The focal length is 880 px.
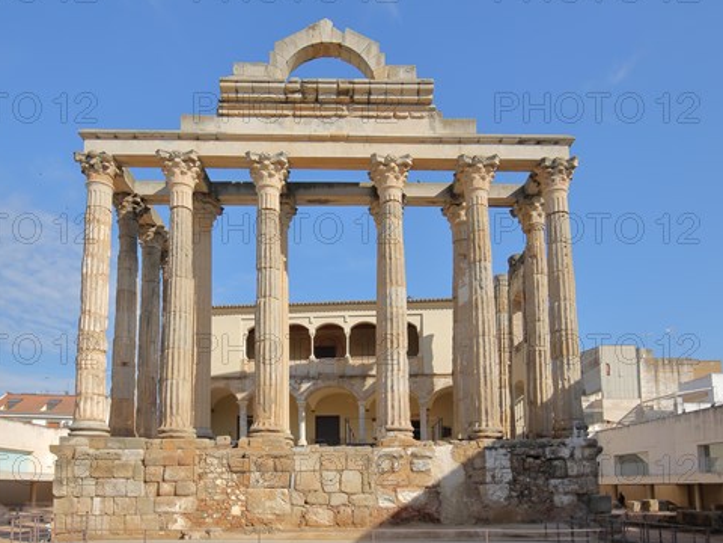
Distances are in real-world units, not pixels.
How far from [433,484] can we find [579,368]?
16.5 ft

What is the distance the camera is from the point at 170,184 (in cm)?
2410

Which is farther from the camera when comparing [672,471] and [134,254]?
[672,471]

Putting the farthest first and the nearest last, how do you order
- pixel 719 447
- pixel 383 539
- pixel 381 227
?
pixel 719 447
pixel 381 227
pixel 383 539

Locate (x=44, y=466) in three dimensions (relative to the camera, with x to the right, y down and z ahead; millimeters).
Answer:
(-17032, 10478, 47062)

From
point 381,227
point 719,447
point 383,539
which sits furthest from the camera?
point 719,447

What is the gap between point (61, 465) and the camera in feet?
71.0

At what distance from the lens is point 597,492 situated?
73.5 ft

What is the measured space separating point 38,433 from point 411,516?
3094 centimetres

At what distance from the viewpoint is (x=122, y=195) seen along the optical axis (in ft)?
87.8

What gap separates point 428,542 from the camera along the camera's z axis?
1990 centimetres

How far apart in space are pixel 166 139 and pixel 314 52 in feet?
16.6

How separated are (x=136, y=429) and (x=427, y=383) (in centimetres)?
1684

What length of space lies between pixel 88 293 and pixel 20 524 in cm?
634

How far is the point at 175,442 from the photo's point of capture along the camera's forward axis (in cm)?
2204

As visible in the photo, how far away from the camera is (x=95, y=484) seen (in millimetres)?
21469

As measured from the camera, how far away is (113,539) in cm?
2094

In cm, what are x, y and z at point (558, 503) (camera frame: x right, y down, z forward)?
(492, 579, 2224)

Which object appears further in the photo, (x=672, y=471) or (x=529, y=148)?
(x=672, y=471)

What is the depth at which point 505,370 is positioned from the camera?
99.4 feet

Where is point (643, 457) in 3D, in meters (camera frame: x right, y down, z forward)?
(12.17, 8.02, 38.38)

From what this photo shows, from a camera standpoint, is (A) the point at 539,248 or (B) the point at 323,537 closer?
(B) the point at 323,537

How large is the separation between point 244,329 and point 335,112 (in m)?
19.3
